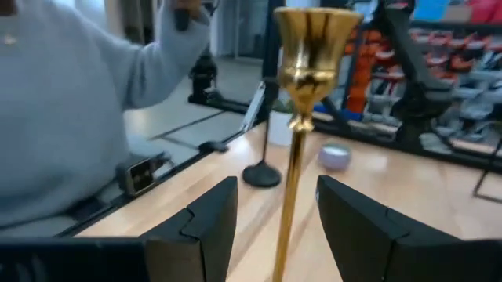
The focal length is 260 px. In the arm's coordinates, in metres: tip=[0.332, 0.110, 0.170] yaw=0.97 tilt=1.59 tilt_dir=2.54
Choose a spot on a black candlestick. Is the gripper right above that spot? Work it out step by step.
Black candlestick: pixel (260, 175)
Going straight down, the gripper lands at: (276, 186)
Gap right in the image ≈ 0.014 m (as if seen from straight overhead; perspective puts the point's pixel left of the landing spot)
Gap up in the image ≈ 0.292 m
Image right, in the arm's axes = (cos(yaw), sin(yaw)) = (cos(0.97), sin(0.97)) = (0.565, 0.825)
Image up, in the arm's axes = (-sin(yaw), cos(yaw)) = (-0.825, 0.565)
Move = gap right × image right + gap up × image up = 0.014 × (0.565, 0.825) + 0.292 × (-0.825, 0.565) = (-0.233, 0.177) m
Goal = tip + move = (0.332, 0.110) + (-0.233, 0.177) = (0.099, 0.287) m
Length of the move = √((-0.233)² + 0.177²) = 0.293 m
Lined up (within 0.02 m)? 0.293 ≥ 0.02, so no
